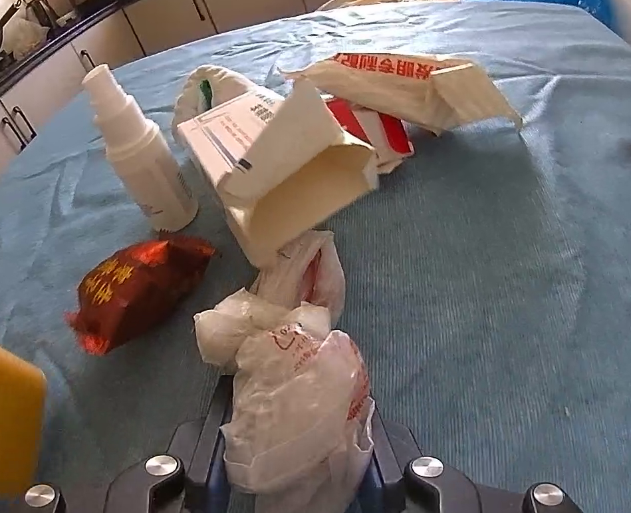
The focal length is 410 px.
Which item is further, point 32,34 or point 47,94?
point 32,34

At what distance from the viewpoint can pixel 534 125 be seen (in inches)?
8.44

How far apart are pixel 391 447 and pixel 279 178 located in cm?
7.8

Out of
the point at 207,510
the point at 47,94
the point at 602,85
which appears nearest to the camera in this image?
the point at 207,510

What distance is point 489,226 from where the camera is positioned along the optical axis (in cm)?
17.2

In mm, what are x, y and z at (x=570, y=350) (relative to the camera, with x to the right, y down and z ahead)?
(93, 32, 125)

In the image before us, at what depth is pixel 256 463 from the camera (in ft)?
0.26

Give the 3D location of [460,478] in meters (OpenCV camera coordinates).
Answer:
(0.030, 0.045, 0.071)

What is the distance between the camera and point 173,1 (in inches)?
51.62

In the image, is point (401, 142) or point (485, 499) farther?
point (401, 142)

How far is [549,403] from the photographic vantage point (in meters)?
0.12

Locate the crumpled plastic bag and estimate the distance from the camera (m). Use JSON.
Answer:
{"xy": [296, 388], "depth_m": 0.086}

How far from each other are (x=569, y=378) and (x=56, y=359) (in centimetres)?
22.9

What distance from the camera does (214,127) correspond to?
182mm

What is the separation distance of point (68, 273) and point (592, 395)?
27.2 centimetres

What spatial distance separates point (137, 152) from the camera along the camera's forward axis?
0.584 ft

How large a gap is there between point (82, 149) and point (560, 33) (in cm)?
48.9

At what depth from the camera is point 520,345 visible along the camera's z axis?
0.13 meters
